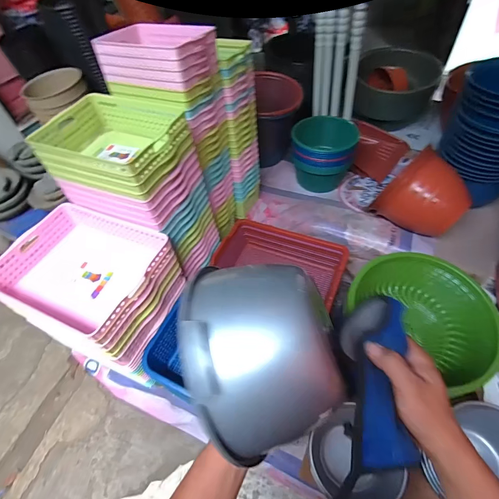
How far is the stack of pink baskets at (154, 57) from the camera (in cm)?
77.0
